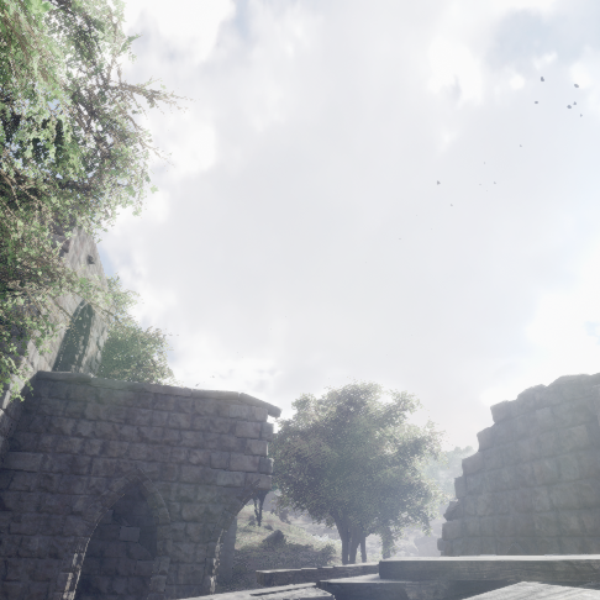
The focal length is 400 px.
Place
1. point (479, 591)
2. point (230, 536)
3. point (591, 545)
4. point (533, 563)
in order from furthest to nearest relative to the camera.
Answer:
point (230, 536), point (591, 545), point (479, 591), point (533, 563)

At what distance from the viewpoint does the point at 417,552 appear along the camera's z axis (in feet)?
200

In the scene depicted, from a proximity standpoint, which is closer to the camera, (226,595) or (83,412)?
(226,595)

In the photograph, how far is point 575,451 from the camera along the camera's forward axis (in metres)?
6.44

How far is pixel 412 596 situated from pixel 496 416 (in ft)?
22.0

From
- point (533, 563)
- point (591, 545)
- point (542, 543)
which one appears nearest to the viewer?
point (533, 563)

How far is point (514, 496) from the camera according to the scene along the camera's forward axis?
7.41 m

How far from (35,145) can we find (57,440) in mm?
7531

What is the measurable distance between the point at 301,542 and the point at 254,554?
8.64 meters

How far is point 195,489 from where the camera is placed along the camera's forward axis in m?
9.13

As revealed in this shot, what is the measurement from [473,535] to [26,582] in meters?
9.33

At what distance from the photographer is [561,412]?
22.6ft

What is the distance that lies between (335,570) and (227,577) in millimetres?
20120

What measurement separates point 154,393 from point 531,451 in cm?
863

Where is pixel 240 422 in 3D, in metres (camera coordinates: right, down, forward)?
(-1.58, 3.29, 10.16)

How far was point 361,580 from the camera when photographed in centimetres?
263

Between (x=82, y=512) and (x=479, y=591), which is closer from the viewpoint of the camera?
(x=479, y=591)

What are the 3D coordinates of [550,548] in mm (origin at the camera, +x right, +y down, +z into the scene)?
(4335, 4343, 6490)

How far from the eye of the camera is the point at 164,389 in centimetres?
1013

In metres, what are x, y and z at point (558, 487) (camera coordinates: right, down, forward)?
(4.49, 3.28, 6.59)

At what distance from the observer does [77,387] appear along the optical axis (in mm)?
9656

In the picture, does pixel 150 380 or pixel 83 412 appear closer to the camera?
pixel 83 412

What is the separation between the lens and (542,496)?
683cm
